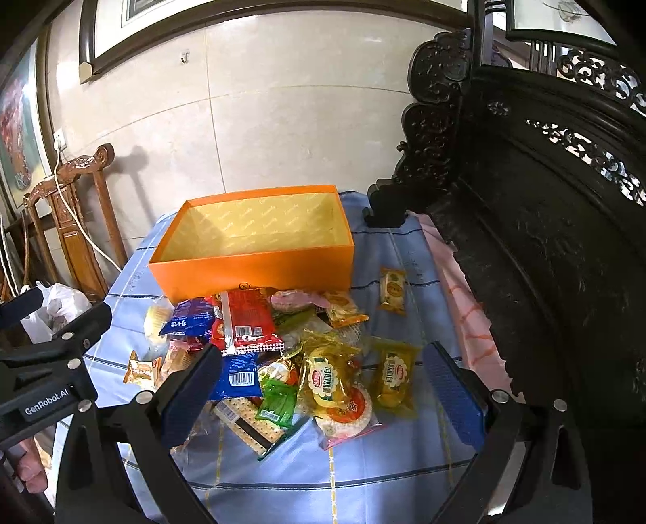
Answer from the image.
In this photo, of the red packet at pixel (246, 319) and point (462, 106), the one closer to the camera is the red packet at pixel (246, 319).
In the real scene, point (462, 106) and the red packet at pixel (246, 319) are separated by 22.1 inches, point to point.
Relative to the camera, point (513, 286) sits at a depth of 12.1 inches.
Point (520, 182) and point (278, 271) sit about 16.3 inches from each other.
